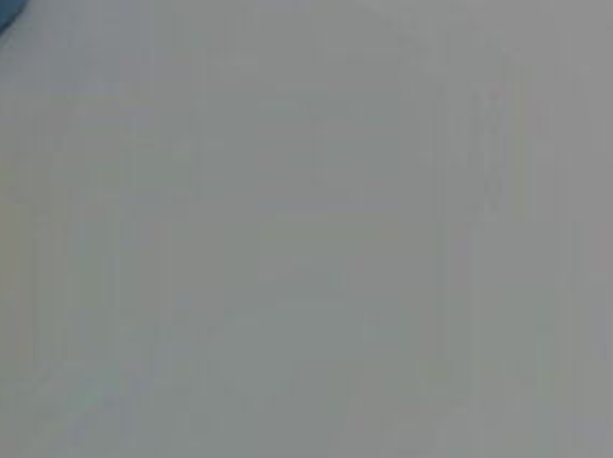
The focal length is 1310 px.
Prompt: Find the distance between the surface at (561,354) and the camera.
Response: 15.8 inches

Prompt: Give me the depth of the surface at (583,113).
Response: 18.8 inches

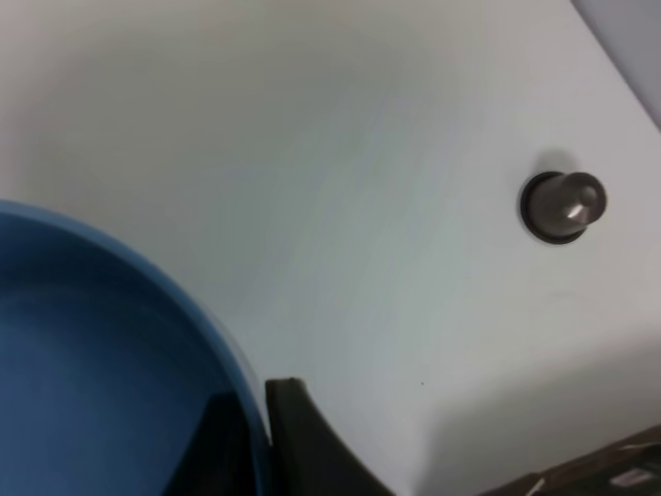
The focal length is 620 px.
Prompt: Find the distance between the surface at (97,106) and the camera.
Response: 11.4 inches

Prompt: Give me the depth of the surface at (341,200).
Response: 11.6 inches

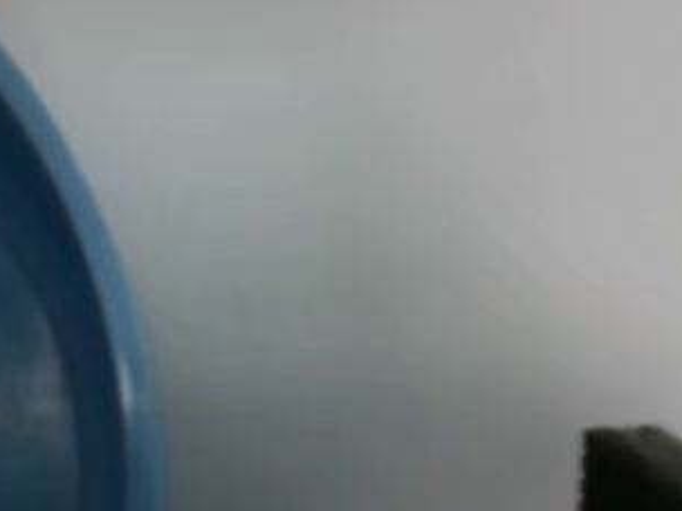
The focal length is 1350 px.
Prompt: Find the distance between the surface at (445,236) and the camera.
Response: 6.8 inches

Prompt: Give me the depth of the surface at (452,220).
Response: 6.8 inches

